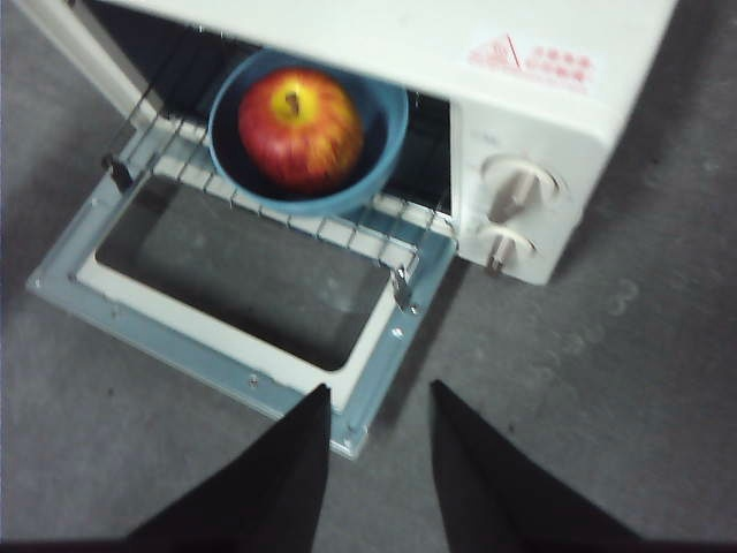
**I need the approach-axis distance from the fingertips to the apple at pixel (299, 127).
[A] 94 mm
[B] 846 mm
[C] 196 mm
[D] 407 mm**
C

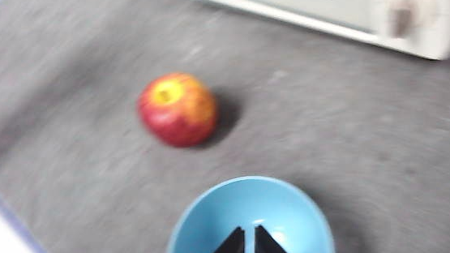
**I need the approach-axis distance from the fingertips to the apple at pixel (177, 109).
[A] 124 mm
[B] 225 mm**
B

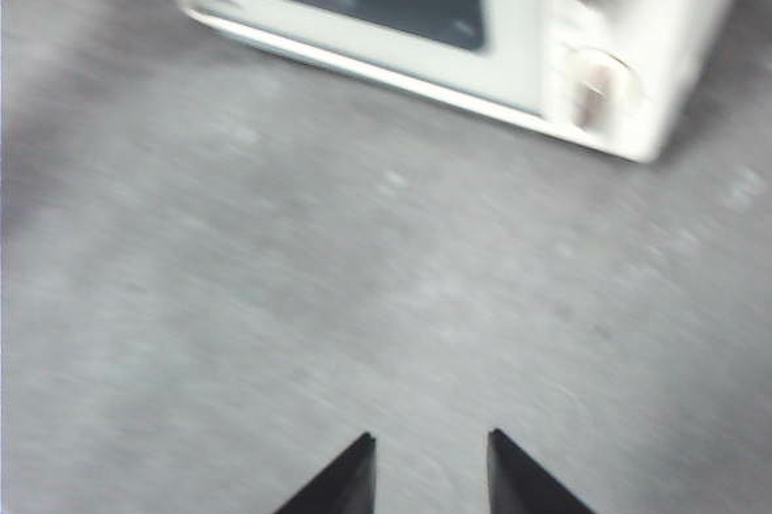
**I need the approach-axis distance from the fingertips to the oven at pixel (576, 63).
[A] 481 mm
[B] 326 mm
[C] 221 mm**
C

